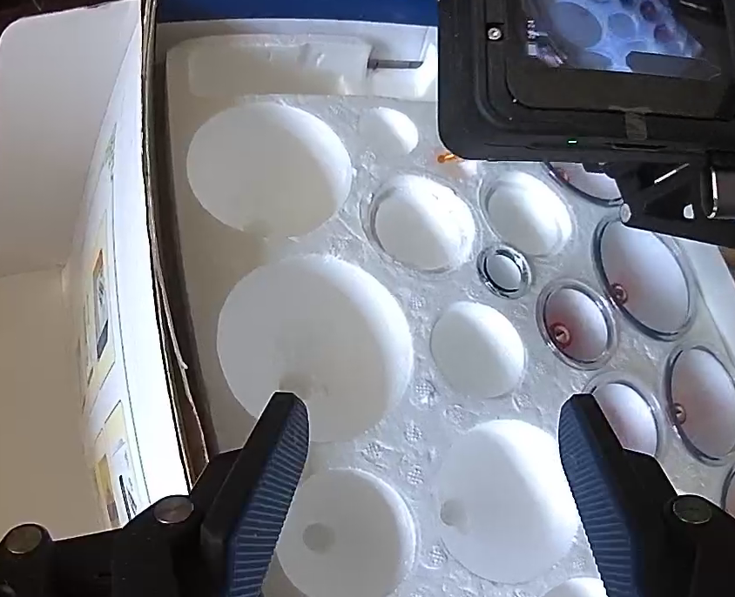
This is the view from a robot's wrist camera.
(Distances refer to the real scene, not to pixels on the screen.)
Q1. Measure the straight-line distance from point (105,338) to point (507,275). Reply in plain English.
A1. In the real scene, point (105,338) and point (507,275) are separated by 18 centimeters, point to point.

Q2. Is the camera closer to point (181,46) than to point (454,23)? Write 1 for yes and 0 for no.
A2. 0

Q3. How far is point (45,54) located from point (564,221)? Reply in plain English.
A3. The straight-line distance between point (45,54) and point (564,221) is 28 centimeters.

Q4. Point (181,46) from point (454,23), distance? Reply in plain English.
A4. The straight-line distance between point (181,46) and point (454,23) is 17 centimeters.

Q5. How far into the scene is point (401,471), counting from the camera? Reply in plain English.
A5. Looking through the camera, point (401,471) is about 18 centimeters away.

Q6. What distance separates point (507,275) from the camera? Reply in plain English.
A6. The camera is separated from point (507,275) by 23 centimeters.

